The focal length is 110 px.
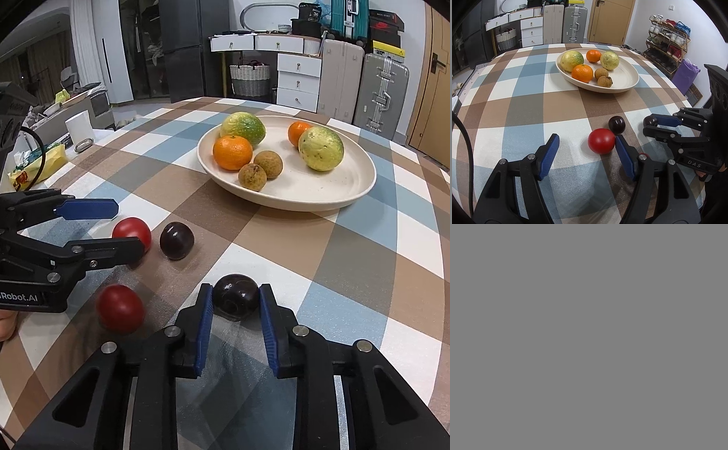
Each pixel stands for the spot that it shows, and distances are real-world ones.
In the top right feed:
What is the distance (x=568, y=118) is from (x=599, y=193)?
4.94 inches

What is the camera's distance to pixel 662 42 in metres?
1.252

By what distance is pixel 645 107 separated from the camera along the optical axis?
0.725 ft

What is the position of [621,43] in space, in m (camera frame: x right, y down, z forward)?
(1.059, -2.014, 2.729)

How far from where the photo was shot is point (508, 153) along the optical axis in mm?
115

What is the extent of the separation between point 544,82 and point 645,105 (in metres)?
0.244

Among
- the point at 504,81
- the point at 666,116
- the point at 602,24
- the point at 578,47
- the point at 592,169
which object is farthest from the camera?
the point at 602,24

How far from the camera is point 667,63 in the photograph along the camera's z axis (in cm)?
131.0

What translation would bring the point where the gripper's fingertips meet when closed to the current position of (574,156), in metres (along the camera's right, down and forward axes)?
(-0.017, 0.032, 0.004)

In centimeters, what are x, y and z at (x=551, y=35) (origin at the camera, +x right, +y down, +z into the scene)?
(-63.6, -131.2, 150.1)

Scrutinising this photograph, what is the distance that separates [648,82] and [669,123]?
0.649 feet

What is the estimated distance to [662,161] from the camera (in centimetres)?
13.8

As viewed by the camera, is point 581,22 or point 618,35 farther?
point 618,35

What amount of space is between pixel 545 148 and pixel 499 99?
0.624 feet

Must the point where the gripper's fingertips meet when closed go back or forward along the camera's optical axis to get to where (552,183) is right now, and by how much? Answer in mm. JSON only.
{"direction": "back", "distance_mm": 26}

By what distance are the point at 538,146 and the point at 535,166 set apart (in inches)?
3.14

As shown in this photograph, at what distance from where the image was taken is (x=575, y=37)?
1.649 meters

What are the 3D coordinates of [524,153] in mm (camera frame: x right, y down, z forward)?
(-89, 65, 123)

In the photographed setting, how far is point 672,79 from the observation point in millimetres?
1206

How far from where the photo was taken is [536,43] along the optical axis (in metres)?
1.523

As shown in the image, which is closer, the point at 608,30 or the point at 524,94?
the point at 524,94

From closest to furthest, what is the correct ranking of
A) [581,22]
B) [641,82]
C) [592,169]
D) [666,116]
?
1. [592,169]
2. [666,116]
3. [641,82]
4. [581,22]

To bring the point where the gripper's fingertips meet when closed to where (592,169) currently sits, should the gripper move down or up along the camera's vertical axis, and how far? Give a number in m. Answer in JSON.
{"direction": "down", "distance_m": 0.048}

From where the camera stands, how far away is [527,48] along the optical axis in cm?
37.3

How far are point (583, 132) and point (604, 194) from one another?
101 millimetres

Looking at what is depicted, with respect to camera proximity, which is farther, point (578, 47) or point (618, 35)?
point (618, 35)

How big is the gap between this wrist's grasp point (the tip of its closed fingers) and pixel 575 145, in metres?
0.030
